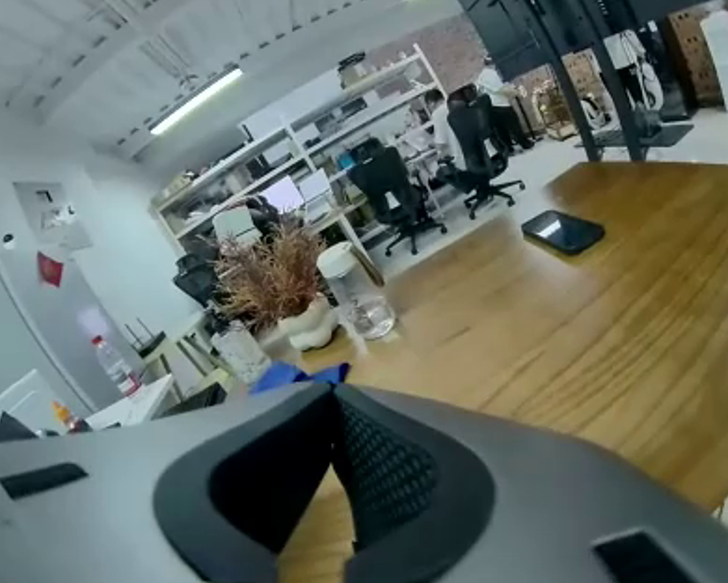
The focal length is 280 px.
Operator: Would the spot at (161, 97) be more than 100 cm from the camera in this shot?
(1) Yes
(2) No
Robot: 1
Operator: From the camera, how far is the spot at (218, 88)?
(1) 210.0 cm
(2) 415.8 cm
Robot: 1
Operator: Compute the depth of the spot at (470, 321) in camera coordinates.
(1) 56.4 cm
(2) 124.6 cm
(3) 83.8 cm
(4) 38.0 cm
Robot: 4
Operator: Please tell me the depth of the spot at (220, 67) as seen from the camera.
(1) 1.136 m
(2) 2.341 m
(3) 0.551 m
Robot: 2
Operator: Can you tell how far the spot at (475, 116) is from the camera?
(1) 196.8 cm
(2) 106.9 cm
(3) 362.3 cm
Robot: 1
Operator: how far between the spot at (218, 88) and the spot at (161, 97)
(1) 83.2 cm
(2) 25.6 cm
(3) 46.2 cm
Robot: 1
